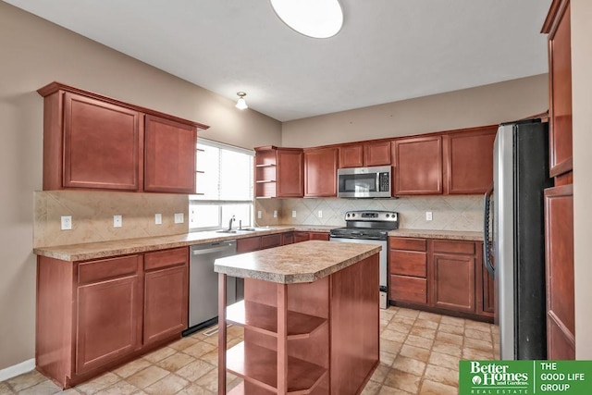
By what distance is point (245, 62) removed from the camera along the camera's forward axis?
3072mm

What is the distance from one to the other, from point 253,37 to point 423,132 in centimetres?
263

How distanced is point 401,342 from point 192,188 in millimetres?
2596

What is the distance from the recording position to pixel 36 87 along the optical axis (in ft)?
7.64

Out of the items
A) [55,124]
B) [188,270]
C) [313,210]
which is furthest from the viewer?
[313,210]

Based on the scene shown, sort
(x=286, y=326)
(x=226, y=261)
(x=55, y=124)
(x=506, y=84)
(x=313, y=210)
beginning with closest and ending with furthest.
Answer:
(x=286, y=326), (x=226, y=261), (x=55, y=124), (x=506, y=84), (x=313, y=210)

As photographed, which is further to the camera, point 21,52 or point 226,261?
point 21,52

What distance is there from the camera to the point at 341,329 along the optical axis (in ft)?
5.66

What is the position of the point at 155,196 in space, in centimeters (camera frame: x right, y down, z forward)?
(-151, -1, 317)

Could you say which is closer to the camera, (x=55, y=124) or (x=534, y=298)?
(x=534, y=298)

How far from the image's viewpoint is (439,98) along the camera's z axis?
3.97 metres

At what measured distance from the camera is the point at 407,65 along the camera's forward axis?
10.3 ft

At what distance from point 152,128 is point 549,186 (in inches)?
119

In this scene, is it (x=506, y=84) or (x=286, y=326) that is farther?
(x=506, y=84)

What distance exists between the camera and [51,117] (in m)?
2.28

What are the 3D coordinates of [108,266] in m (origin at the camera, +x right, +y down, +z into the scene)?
(-1.40, 0.52, 2.21)

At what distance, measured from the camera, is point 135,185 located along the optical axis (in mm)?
2664

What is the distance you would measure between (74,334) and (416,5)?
3.40 metres

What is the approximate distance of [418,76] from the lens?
3414 mm

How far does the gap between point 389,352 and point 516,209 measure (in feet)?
5.36

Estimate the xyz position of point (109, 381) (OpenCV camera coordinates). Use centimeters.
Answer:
(-134, 133, 213)

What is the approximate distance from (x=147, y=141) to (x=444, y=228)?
3.66 metres

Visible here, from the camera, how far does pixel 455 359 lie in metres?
2.42
